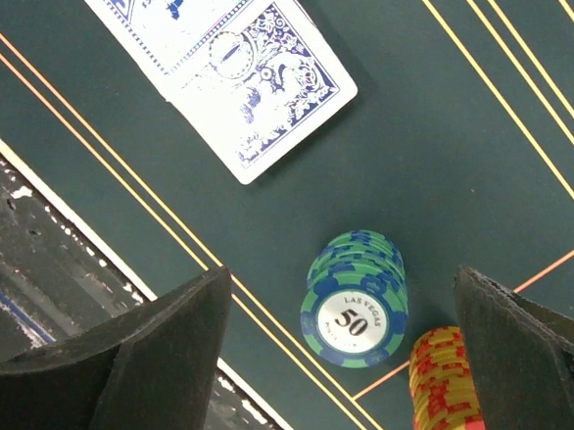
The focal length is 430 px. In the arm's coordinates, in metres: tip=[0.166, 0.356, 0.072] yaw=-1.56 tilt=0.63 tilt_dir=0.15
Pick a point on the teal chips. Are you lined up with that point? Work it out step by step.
Teal chips: at (356, 297)
Where the gripper would land if it went straight down: (342, 290)
Offset right in the picture: about 0.005 m
Offset up in the picture: about -0.002 m
Picture right, in the arm's axes = (cos(yaw), sin(yaw)) = (cos(-1.56), sin(-1.56)) = (0.011, -1.000)
Picture up, in the arm's axes = (-sin(yaw), cos(yaw)) = (1.000, 0.011)
Move = offset right * picture right + offset up * picture up = 0.005 * (0.011, -1.000) + (-0.002) * (1.000, 0.011) = (-0.002, -0.005) m
Target = tip + move = (0.166, 0.356) + (-0.002, -0.005) = (0.164, 0.351) m
Distance to move = sqrt((-0.002)^2 + (-0.005)^2) = 0.005 m
Lined up (within 0.02 m)? 0.005 < 0.02, so yes
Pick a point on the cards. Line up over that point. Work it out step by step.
Cards: at (245, 71)
Where the gripper would land if it went straight down: (342, 290)
Offset right in the picture: about -0.041 m
Offset up in the picture: about 0.081 m
Picture right, in the arm's axes = (cos(yaw), sin(yaw)) = (cos(-1.56), sin(-1.56)) = (0.011, -1.000)
Picture up, in the arm's axes = (-sin(yaw), cos(yaw)) = (1.000, 0.011)
Move = offset right * picture right + offset up * picture up = -0.041 * (0.011, -1.000) + 0.081 * (1.000, 0.011) = (0.081, 0.042) m
Target = tip + move = (0.166, 0.356) + (0.081, 0.042) = (0.247, 0.398) m
Distance to move = sqrt(0.081^2 + 0.042^2) = 0.091 m
Lined up before the move (within 0.02 m)? 0.091 >= 0.02, so no
